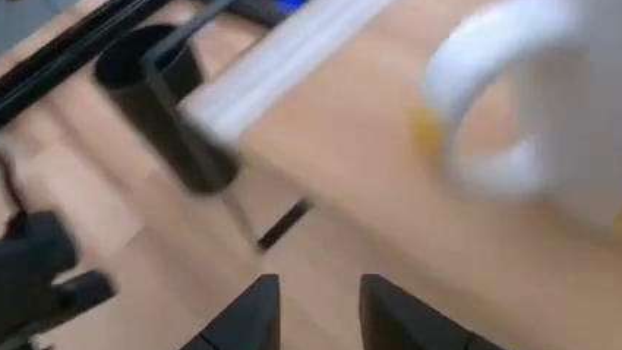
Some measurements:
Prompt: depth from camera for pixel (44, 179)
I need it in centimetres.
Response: 49.3 centimetres

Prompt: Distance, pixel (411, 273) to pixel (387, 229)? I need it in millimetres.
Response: 18 millimetres

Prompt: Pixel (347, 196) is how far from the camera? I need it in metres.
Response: 0.192 metres

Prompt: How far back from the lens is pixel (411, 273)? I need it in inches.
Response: 6.7 inches

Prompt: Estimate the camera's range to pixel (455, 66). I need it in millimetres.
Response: 109 millimetres

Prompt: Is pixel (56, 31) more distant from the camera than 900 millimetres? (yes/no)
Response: no

